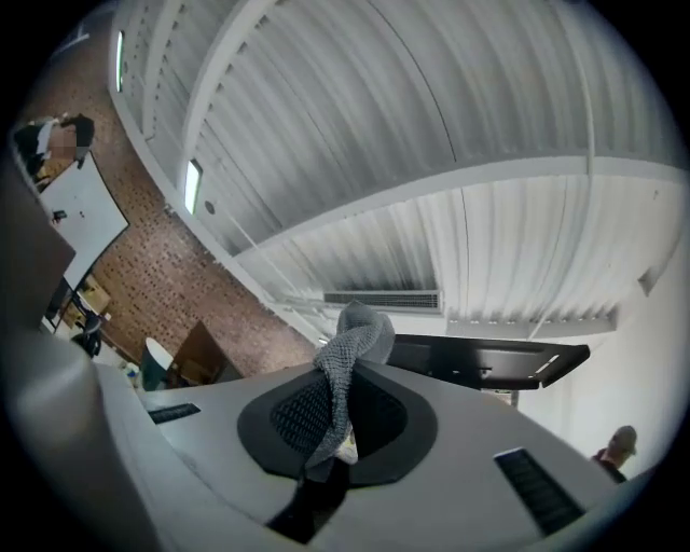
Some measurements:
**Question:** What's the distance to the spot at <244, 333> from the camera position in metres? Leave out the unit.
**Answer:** 3.21

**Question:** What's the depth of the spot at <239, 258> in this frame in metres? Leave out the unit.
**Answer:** 3.03

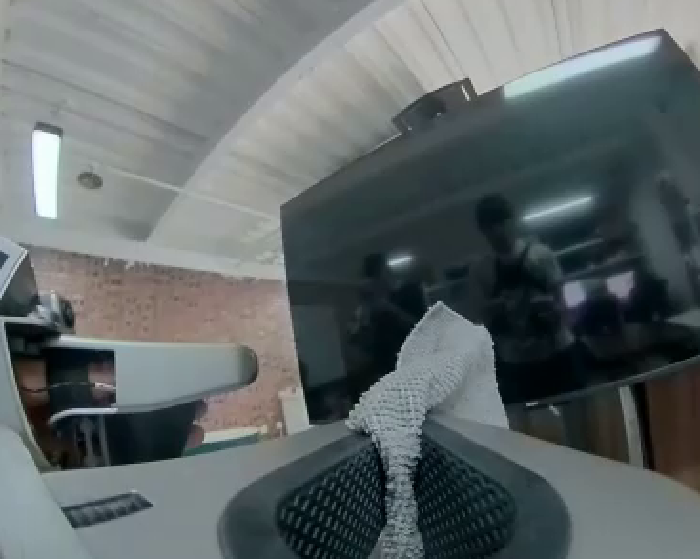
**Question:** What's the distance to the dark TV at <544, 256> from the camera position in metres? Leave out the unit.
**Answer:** 0.52

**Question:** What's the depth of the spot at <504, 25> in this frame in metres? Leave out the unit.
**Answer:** 1.35

